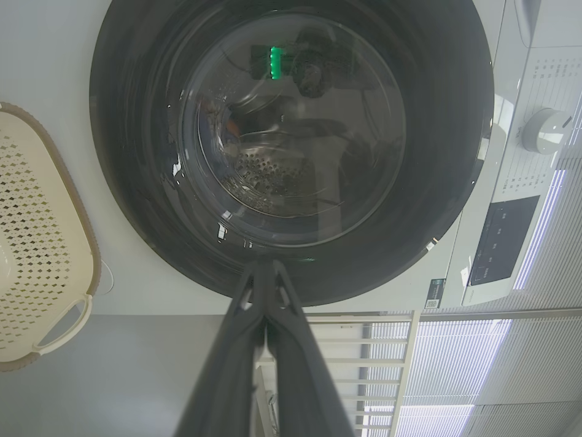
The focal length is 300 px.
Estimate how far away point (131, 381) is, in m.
0.794
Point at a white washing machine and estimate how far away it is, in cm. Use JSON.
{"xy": [222, 100], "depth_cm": 39.1}
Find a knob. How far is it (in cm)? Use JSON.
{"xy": [550, 125], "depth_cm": 36.3}
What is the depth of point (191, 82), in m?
0.368
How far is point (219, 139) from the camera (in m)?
0.423
